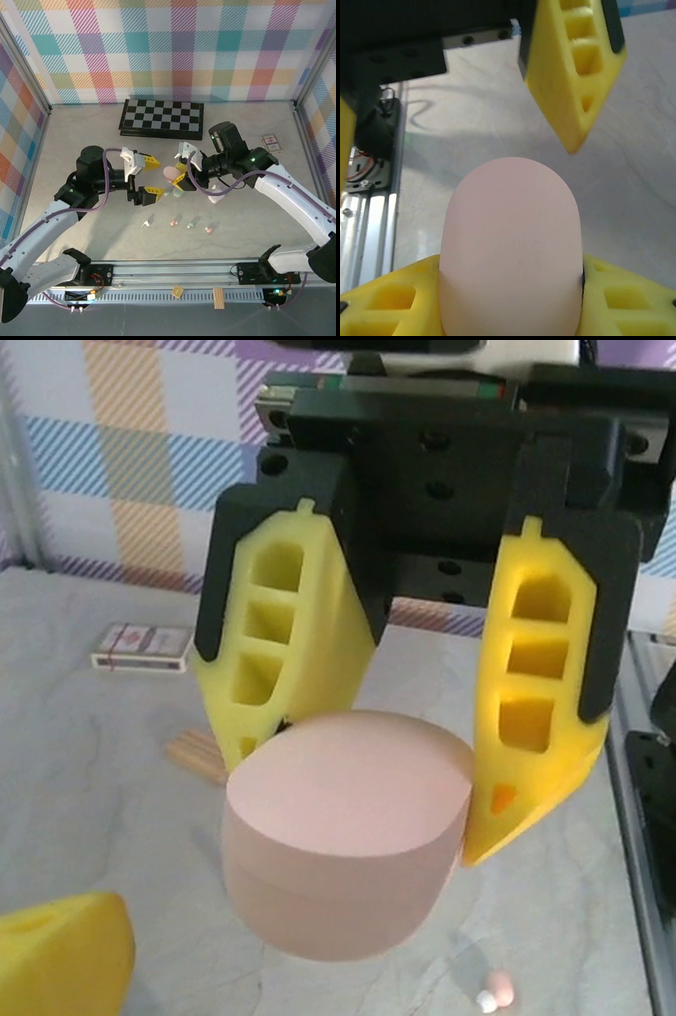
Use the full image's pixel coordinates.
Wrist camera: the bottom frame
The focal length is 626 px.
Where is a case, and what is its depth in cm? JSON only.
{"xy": [346, 853], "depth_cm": 8.9}
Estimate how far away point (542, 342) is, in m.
0.123
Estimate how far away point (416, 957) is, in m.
0.392
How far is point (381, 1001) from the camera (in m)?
0.367
